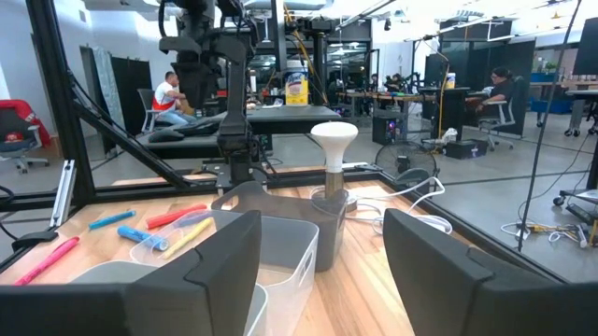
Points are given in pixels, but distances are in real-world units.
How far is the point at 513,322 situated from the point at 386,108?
19.016ft

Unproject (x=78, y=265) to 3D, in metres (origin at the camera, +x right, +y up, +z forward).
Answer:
(-0.334, -0.147, 0.460)

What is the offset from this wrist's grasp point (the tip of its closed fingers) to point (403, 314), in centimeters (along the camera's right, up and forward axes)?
(11.4, -14.9, 23.8)

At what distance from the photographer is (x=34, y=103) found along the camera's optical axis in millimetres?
4724

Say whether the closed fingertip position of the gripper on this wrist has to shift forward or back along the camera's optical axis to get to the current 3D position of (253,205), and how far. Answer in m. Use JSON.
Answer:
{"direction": "forward", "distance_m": 0.418}

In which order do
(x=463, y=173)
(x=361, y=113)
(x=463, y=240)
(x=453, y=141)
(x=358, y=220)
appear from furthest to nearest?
1. (x=361, y=113)
2. (x=453, y=141)
3. (x=463, y=173)
4. (x=358, y=220)
5. (x=463, y=240)

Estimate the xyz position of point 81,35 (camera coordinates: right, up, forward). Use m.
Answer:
(-3.410, 2.143, 4.759)

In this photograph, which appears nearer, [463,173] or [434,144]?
[463,173]

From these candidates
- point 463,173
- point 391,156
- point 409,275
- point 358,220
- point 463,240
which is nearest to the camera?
point 409,275

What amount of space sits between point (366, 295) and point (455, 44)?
5.649 metres

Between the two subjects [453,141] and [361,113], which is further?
[361,113]

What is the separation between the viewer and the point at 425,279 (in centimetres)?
7.9

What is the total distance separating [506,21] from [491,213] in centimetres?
390.6

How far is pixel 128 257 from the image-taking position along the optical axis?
47.7 centimetres

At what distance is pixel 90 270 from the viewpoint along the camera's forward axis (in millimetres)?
306

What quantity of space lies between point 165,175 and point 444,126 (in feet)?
15.131

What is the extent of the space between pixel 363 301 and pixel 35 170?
17.413 ft

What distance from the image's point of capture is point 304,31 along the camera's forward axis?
4.027ft

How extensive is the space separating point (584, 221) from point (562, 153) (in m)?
2.518

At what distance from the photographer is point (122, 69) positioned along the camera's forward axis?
5008 millimetres

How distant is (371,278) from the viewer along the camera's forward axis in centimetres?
41.2

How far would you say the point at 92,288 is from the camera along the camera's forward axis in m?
0.034

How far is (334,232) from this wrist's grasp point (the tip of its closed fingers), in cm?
32.8

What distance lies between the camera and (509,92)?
13.580 feet

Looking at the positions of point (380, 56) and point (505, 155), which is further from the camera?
point (380, 56)

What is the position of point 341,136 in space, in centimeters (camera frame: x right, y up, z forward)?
(8.6, 6.3, 56.9)

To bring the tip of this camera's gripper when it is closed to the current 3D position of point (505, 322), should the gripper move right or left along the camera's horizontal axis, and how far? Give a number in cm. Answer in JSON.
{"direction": "right", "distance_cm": 2.7}
